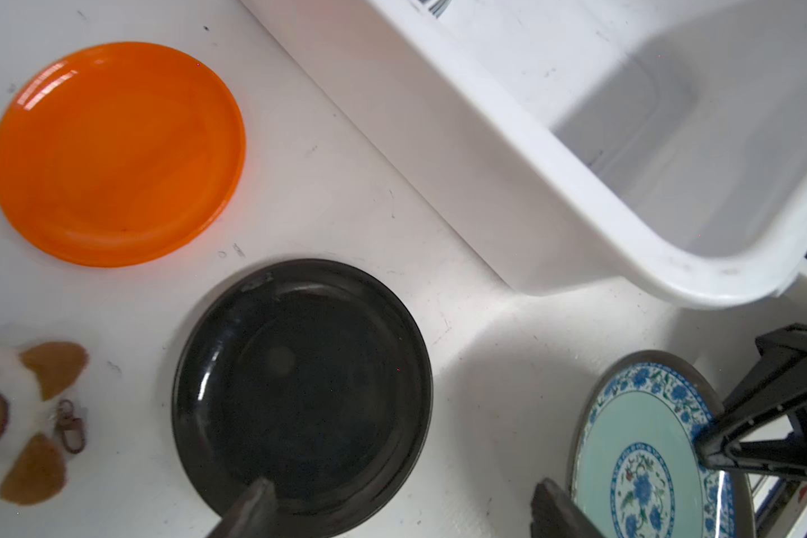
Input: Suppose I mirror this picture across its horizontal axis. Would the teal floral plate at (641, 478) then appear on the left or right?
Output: right
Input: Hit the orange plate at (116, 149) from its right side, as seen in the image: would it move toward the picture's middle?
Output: no
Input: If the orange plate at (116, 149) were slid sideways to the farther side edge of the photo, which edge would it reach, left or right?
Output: right
